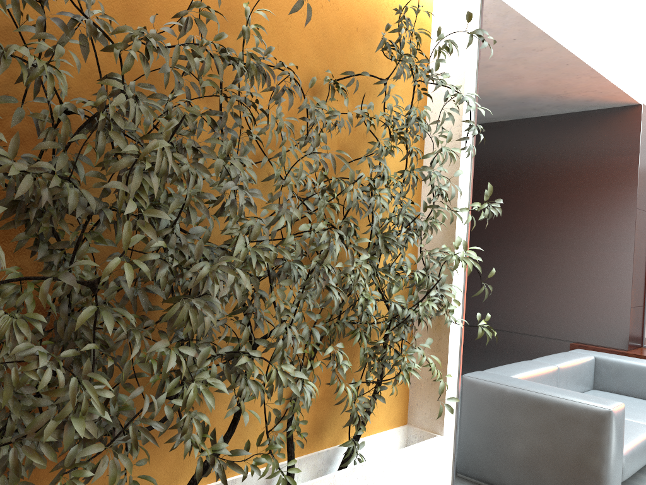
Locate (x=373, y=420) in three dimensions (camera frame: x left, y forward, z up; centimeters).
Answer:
(-28, 310, -98)

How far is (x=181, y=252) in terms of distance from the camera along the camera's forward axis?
1.82 metres

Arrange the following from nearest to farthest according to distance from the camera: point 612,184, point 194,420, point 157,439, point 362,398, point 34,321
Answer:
1. point 34,321
2. point 194,420
3. point 157,439
4. point 362,398
5. point 612,184

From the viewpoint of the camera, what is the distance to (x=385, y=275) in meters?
2.87

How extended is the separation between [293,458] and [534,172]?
4708 mm

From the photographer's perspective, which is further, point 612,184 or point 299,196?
point 612,184

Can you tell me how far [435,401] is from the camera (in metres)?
3.20

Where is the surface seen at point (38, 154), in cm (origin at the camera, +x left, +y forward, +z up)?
(93, 182, 29)

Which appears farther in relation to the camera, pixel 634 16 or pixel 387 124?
pixel 634 16

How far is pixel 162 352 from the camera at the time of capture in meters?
1.82

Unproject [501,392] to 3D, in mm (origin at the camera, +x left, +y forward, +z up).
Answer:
(-1084, 3403, -911)

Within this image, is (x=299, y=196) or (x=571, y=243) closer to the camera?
(x=299, y=196)

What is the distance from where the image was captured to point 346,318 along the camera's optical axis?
2.82 metres

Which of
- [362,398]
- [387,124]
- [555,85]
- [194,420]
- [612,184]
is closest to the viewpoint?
[194,420]

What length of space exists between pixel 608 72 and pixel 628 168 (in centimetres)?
115

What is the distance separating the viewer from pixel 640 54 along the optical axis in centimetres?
537

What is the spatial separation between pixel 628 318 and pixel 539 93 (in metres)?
2.33

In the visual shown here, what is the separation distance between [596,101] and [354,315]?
4.16 meters

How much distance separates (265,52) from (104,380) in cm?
134

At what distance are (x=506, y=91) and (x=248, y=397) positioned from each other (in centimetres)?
430

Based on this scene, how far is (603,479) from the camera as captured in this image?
298 cm

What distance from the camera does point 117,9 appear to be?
6.52ft

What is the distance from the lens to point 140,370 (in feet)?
6.90
